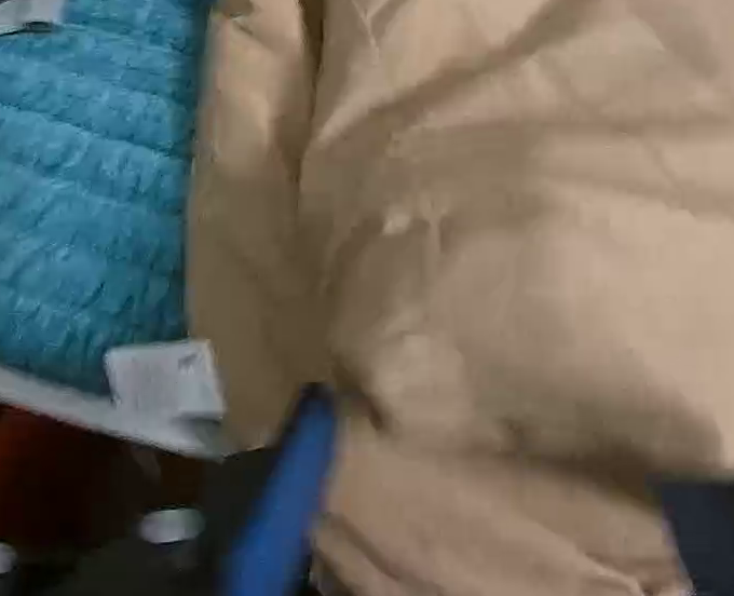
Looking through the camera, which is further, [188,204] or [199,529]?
[188,204]

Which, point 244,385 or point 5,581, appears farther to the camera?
point 244,385

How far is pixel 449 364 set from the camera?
0.13 metres

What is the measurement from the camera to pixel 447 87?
14.9cm

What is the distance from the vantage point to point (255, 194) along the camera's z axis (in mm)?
180

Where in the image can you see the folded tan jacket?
[596,139]

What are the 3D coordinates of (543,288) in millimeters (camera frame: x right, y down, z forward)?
(33, -2, 122)

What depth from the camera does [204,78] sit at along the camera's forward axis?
18.4 cm

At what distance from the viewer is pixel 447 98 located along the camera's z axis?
0.15m

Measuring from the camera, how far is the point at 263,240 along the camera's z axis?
0.595 ft

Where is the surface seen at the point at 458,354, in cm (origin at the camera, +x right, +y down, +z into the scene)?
(1.7, 1.1, 12.6)

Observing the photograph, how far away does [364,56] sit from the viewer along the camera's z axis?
0.504ft

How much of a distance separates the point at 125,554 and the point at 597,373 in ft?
0.30

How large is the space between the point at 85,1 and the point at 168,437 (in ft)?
0.46

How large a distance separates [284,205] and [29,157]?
0.08 meters

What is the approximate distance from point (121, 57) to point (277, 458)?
149mm

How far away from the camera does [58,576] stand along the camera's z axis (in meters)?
0.07
